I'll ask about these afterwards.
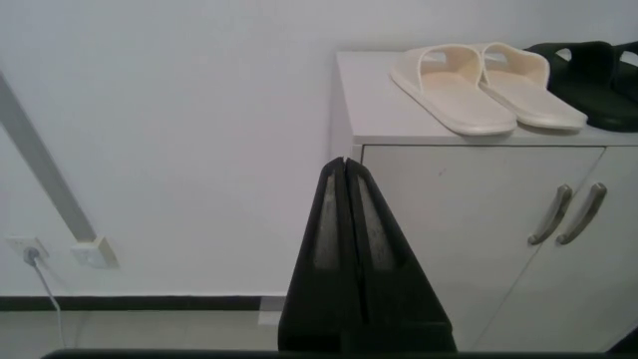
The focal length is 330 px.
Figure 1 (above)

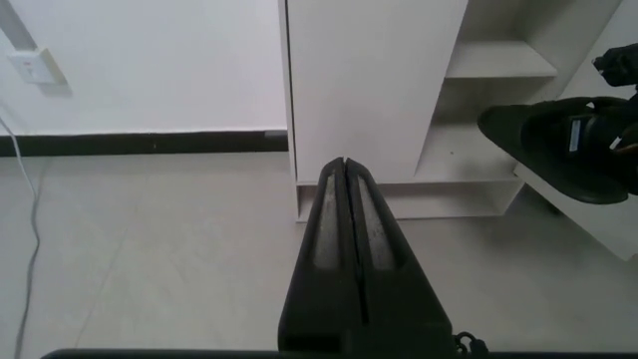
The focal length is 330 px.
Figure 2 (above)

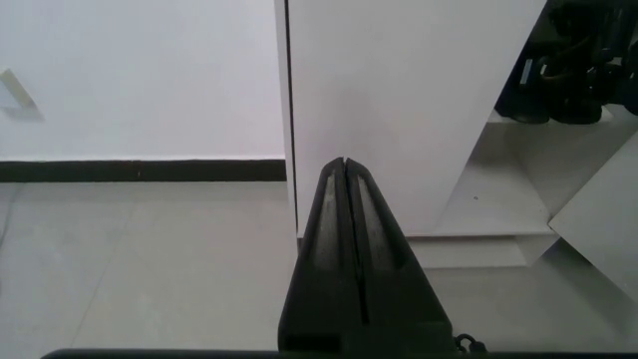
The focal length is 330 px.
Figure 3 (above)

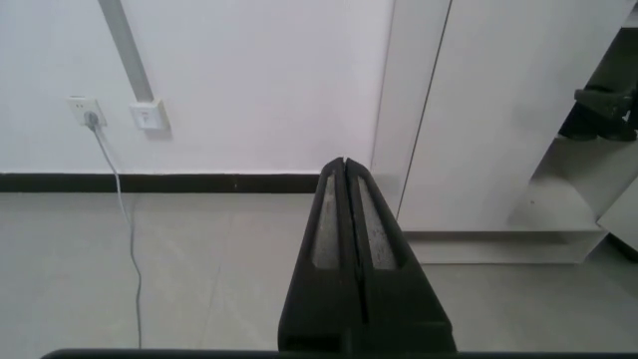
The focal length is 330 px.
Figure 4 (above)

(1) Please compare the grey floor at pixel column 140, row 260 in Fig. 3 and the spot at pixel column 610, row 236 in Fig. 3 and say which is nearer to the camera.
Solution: the spot at pixel column 610, row 236 in Fig. 3
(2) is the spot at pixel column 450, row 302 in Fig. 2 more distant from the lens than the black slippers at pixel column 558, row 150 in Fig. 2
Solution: yes
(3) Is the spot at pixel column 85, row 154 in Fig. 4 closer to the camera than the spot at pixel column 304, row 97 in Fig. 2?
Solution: no
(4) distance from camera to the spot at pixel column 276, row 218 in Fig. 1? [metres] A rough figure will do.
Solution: 0.65 m
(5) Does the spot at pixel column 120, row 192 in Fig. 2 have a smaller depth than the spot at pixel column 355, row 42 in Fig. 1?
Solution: no
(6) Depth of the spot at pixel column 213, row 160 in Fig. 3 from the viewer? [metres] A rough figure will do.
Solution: 0.67 m
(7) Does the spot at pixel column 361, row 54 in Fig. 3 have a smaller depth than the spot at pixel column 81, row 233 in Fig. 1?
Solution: yes
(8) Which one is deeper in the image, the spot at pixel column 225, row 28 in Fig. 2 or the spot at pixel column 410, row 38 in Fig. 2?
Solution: the spot at pixel column 225, row 28 in Fig. 2
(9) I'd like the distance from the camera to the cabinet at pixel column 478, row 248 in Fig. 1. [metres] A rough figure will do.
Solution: 0.36 m
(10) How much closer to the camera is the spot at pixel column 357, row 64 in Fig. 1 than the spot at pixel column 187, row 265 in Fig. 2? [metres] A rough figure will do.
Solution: 0.21 m
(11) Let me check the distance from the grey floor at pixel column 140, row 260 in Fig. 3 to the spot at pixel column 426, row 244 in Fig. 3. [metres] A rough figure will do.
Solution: 0.54 m
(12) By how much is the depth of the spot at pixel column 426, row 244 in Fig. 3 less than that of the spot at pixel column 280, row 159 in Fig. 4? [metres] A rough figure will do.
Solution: 0.17 m
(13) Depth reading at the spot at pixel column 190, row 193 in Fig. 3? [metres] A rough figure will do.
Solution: 0.69 m
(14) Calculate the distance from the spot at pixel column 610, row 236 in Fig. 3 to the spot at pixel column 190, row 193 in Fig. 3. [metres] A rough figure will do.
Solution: 0.71 m
